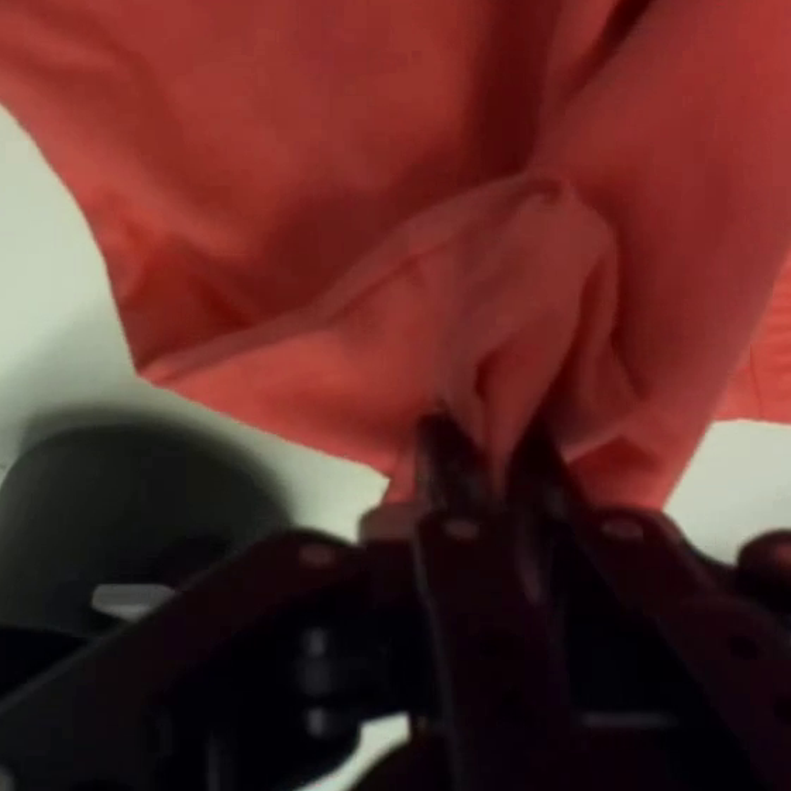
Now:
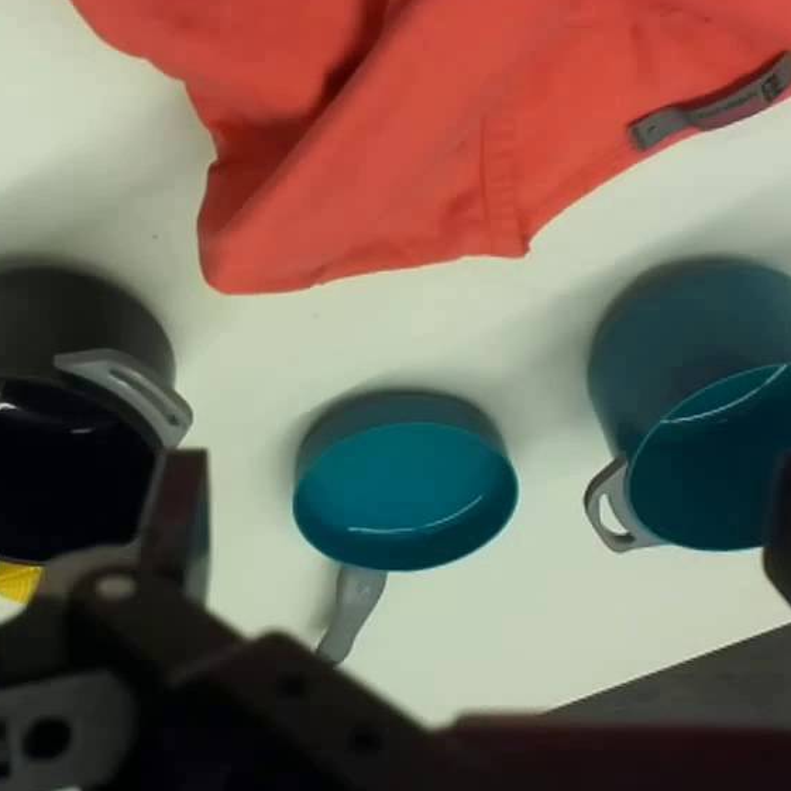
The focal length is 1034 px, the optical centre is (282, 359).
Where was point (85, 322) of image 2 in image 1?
[154, 518]
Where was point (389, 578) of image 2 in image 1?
hidden
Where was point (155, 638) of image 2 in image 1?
on the gripper
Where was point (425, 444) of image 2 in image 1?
hidden
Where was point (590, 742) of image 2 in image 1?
on the gripper
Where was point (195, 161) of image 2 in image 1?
hidden
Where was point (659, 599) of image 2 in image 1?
out of view
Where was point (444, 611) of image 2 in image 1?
out of view
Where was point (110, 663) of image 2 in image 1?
on the gripper
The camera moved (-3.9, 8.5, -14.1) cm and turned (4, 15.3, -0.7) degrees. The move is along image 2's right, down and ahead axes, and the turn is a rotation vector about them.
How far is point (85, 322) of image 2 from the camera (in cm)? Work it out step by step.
In image 1: (154, 518)
Lens distortion: small
Corrected for the turn = (154, 518) rotated by (-4, -15.3, 0.7) degrees = (-150, 604)
Shift in y = 604 - 322 = 282 px
Pixels from centre = 604 - 359 = 245 px
Depth = (focal length * move down - pixels from centre * move ahead) / shift = (1034 * 8.5 - 245 * (-14.1)) / 282 = (8789 - (-3454.5)) / 282 = 12243.5 / 282 = 43.4 cm
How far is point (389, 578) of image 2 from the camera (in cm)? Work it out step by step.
In image 1: hidden, so can't triangulate
Depth by eye: about 62.2 cm
